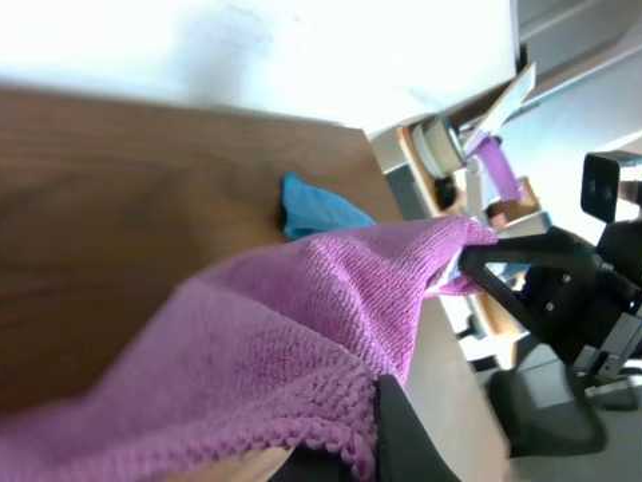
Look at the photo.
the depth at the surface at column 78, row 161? 34.2 cm
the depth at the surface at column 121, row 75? 39.7 cm
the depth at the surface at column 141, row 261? 35.5 cm
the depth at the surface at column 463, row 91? 119.4 cm
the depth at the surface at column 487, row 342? 126.9 cm
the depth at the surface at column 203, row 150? 47.6 cm
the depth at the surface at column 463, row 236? 26.3 cm
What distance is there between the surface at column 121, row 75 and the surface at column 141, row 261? 17.0 cm
